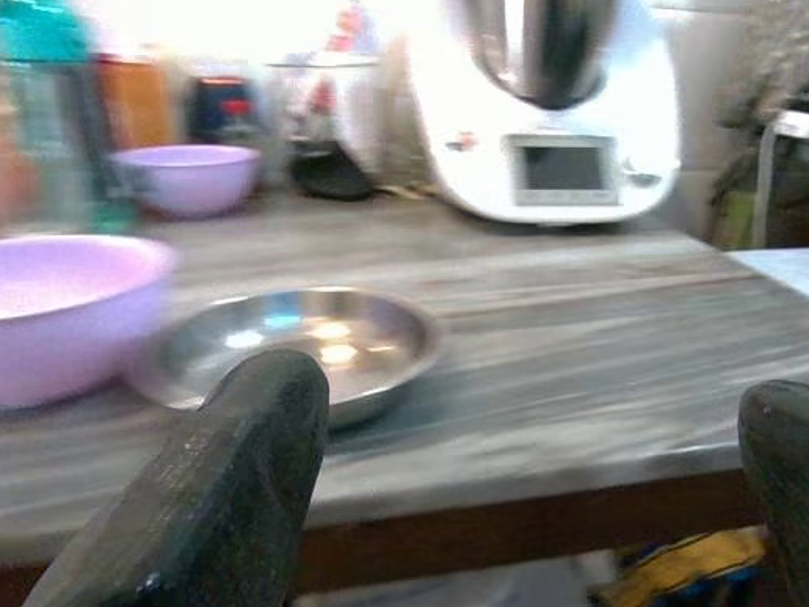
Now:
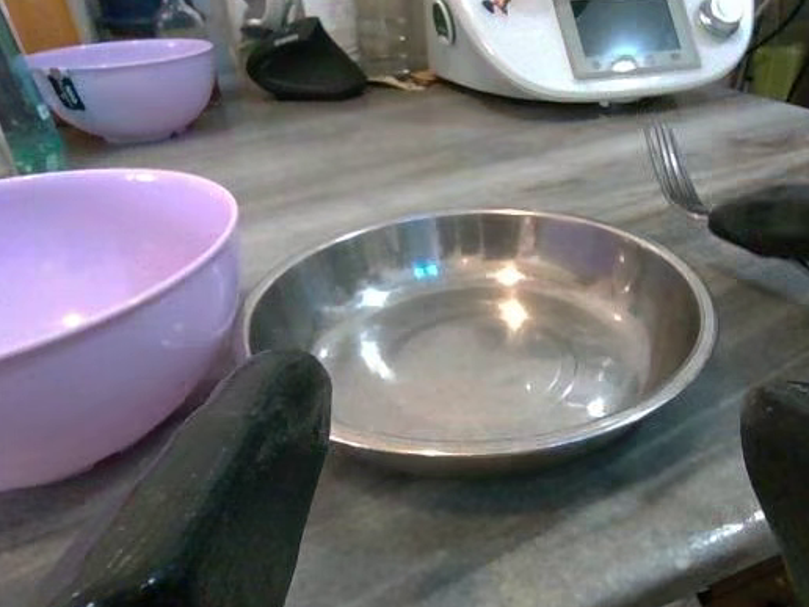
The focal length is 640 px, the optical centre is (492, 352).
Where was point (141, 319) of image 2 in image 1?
[70, 316]
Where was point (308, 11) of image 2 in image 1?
[335, 135]
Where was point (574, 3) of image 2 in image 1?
[522, 149]
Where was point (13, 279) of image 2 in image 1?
[38, 295]
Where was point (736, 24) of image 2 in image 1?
[658, 174]
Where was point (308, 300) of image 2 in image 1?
[205, 329]
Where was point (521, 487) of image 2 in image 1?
hidden
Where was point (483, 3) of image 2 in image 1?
[449, 144]
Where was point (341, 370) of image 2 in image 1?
[208, 374]
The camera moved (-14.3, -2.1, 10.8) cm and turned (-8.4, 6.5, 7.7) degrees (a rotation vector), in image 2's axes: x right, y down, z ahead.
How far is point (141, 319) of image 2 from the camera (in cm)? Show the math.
Same point in image 1: (70, 316)
Lens distortion: small
Corrected for the turn = (70, 316) rotated by (8.4, -6.5, -7.7) degrees = (-58, 282)
Disparity in x = -58 - 141 = -199 px
Pixels from centre = -58 - 492 = -550 px
Depth = (focal length * move right - pixels from centre * move ahead) / disparity = (640 * (-14.3) - (-550) * 10.8) / (-199) = (-9152 - (-5940)) / (-199) = -3212 / (-199) = 16.1 cm
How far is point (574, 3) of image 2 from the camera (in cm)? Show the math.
Same point in image 1: (522, 149)
Lens distortion: small
Corrected for the turn = (522, 149) rotated by (8.4, -6.5, -7.7) degrees = (413, 42)
Disparity in x = 413 - 574 = -161 px
Pixels from centre = 413 - 492 = -79 px
Depth = (focal length * move right - pixels from centre * move ahead) / disparity = (640 * (-14.3) - (-79) * 10.8) / (-161) = (-9152 - (-853.2)) / (-161) = -8298.8 / (-161) = 51.5 cm
